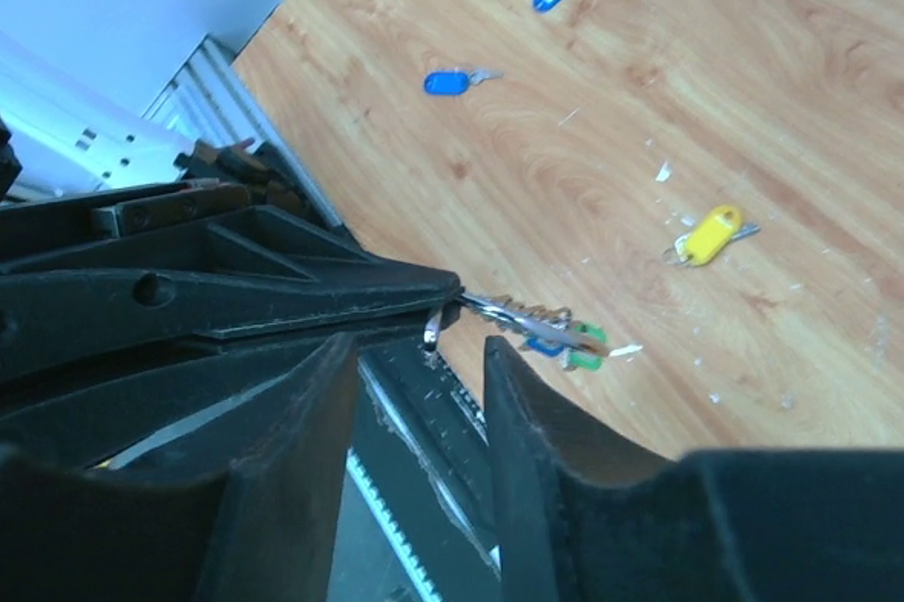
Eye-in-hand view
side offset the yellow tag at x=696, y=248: Right 0.185 m.
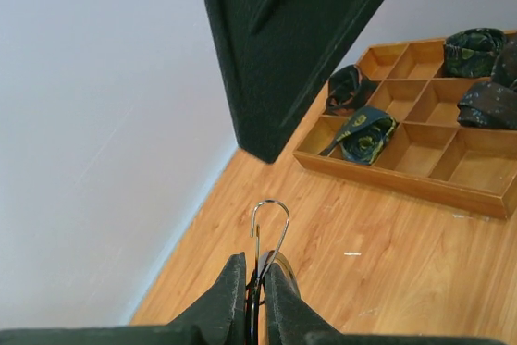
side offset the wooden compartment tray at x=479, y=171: Right 0.280 m.
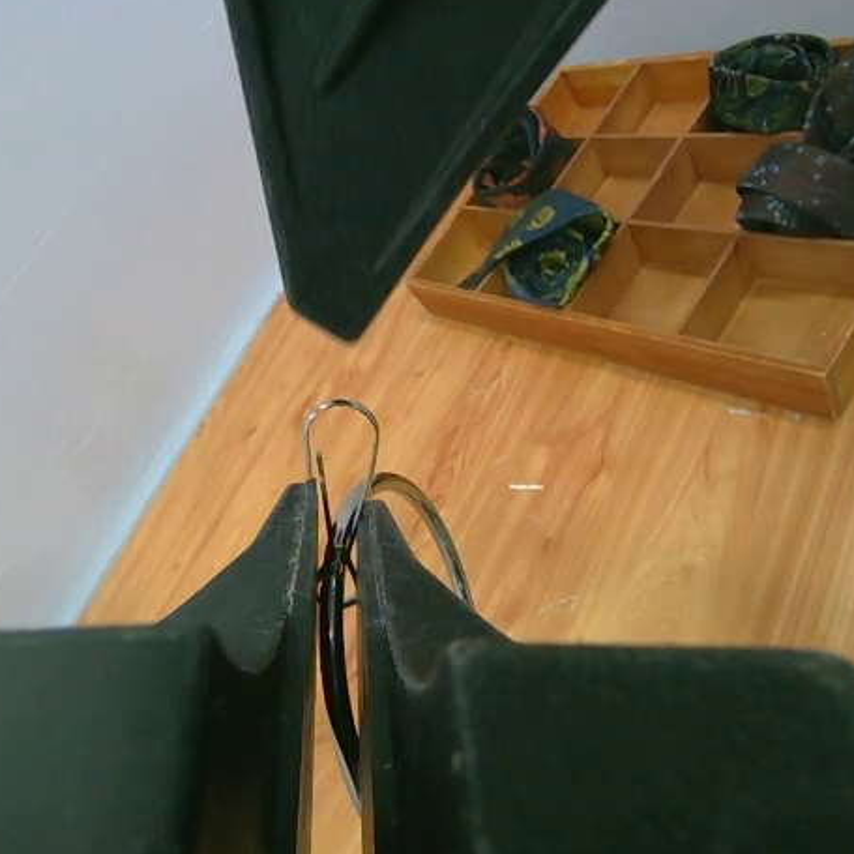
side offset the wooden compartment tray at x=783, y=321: Right 0.277 m.
